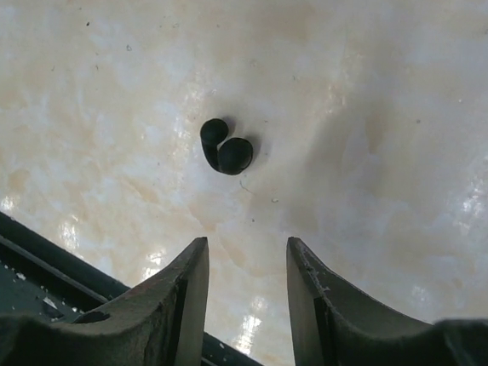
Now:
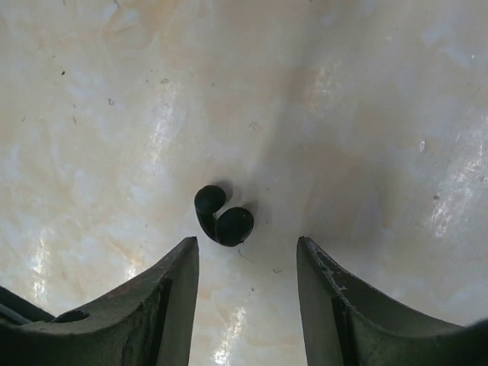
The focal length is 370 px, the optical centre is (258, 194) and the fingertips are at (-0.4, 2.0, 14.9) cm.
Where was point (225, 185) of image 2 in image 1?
[227, 118]
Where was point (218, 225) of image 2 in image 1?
[221, 156]
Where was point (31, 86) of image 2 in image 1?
[60, 38]
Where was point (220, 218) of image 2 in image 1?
[222, 148]
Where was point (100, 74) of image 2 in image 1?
[120, 23]
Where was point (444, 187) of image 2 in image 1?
[426, 111]
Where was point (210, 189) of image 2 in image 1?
[215, 122]
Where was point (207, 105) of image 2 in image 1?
[212, 45]
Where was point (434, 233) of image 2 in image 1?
[417, 157]
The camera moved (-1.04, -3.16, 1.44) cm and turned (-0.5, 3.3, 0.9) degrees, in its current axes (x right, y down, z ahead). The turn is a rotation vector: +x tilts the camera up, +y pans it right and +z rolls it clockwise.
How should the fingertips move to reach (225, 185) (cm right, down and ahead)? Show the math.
In image 1: (227, 118)
Lens distortion: small
With the camera's turn undone = (227, 118) rotated by (0.5, -3.3, -0.9) degrees = (204, 115)
Disparity in y = 115 − 185 = -70 px
Pixels from centre = 115 − 194 = -79 px
Depth = (focal length × move down − pixels from centre × move ahead) ÷ disparity = (370 × (-3.16) − (-79) × 1.44) ÷ (-70) = (-1169.2 − (-113.76)) ÷ (-70) = -1055.44 ÷ (-70) = 15.1 cm
Right of the camera = (x − centre x) × depth ÷ focal length = (225 − 258) × 15.1 ÷ 370 = -1.3 cm
Down from the camera = (y − centre y) × depth ÷ focal length = (185 − 194) × 15.1 ÷ 370 = -0.4 cm
Offset = (right, down, depth) − fingertips = (-1.3, -0.4, 15.1) − (-0.4, 2.0, 14.9) = (-0.9, -2.4, 0.2) cm
Between the fingers? no
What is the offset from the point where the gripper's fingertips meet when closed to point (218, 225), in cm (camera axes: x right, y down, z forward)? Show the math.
In image 1: (221, 156)
Lens distortion: small
With the camera's turn undone = (221, 156) rotated by (0.5, -3.3, -0.9) degrees = (199, 153)
Disparity in y = 153 − 225 = -72 px
Pixels from centre = 153 − 194 = -41 px
Depth = (focal length × move down − pixels from centre × move ahead) ÷ disparity = (370 × (-3.16) − (-41) × 1.44) ÷ (-72) = (-1169.2 − (-59.04)) ÷ (-72) = -1110.16 ÷ (-72) = 15.4 cm
Right of the camera = (x − centre x) × depth ÷ focal length = (218 − 258) × 15.4 ÷ 370 = -1.7 cm
Down from the camera = (y − centre y) × depth ÷ focal length = (225 − 194) × 15.4 ÷ 370 = 1.3 cm
Offset = (right, down, depth) − fingertips = (-1.7, 1.3, 15.4) − (-0.4, 2.0, 14.9) = (-1.3, -0.7, 0.5) cm
Between the fingers? maybe
